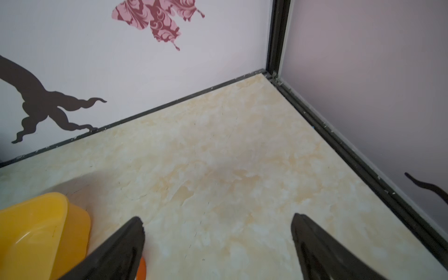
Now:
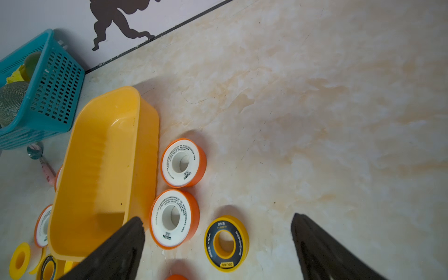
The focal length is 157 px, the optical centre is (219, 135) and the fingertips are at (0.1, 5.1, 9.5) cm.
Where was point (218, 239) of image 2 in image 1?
out of view
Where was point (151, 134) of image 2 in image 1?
[77, 247]
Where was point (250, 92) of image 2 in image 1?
[190, 184]
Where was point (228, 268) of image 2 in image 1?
out of view
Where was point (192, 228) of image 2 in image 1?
out of view
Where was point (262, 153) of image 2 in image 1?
[204, 247]
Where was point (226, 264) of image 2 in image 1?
out of view
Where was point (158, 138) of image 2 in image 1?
[86, 249]
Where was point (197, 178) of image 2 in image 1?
out of view
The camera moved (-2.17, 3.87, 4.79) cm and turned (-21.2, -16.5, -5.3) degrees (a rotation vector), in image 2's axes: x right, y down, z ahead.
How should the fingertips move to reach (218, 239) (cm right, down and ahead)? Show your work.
Match in image 1: out of view, so can't triangulate
Estimated depth ~ 21.0 cm
Right of the camera ~ -0.1 cm
Down from the camera ~ 12.9 cm
Offset = (right, down, depth) - fingertips = (-0.1, 12.9, 21.0) - (0.1, 5.1, 9.5) = (-0.2, 7.8, 11.5) cm
Would the fingertips close on that exact spot? no
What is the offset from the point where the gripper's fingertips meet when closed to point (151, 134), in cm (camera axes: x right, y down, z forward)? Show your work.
Match in image 1: (77, 247)
Lens distortion: small, but non-square pixels can throw off triangulation
Estimated depth ~ 28.2 cm
Right of the camera = (x - centre x) * depth / focal length = (151 - 219) * 28.2 / 157 = -12.2 cm
Down from the camera = (y - centre y) * depth / focal length = (134 - 135) * 28.2 / 157 = -0.2 cm
Offset = (right, down, depth) - fingertips = (-12.2, -0.2, 28.2) - (0.1, 5.1, 9.5) = (-12.3, -5.3, 18.7) cm
Would the fingertips close on that exact spot? no
